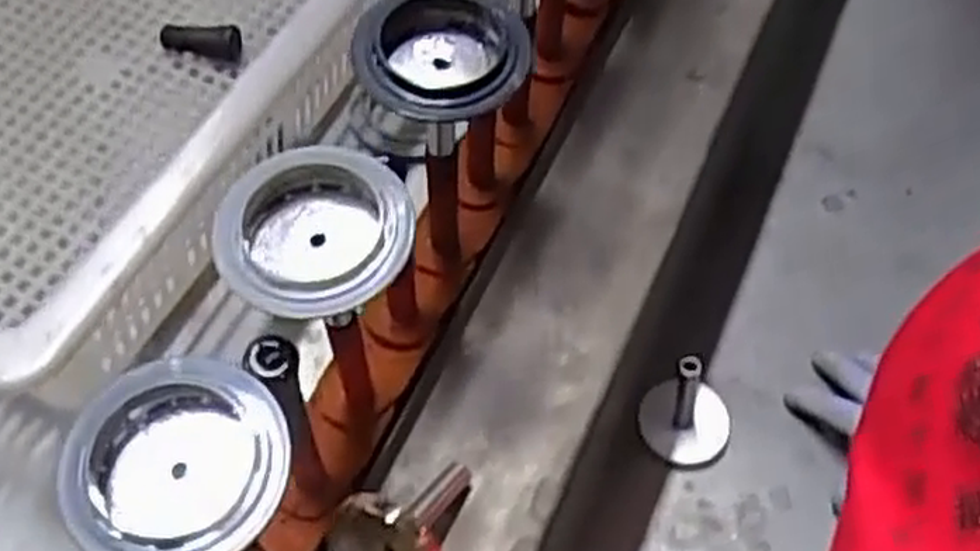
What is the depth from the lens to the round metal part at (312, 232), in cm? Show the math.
Opposite edges: (210, 232), (414, 232)
Actual span across the view ~ 8.5 cm
Span in pixels = 414 - 210 = 204 px
Focal length ~ 1050 px
Depth = focal length * actual span / span in pixels = 1050 * 8.5 / 204 = 43.8 cm
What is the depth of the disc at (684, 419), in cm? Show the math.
Opposite edges: (687, 354), (687, 469)
Actual span across the view ~ 8.0 cm
Span in pixels = 469 - 354 = 115 px
Depth = focal length * actual span / span in pixels = 1050 * 8.0 / 115 = 73.0 cm
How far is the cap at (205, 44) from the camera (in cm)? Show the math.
Opposite edges: (160, 43), (243, 44)
Actual span across the view ~ 5.6 cm
Span in pixels = sqrt((243 - 160)**2 + (44 - 43)**2) = 83 px
Depth = focal length * actual span / span in pixels = 1050 * 5.6 / 83 = 70.8 cm
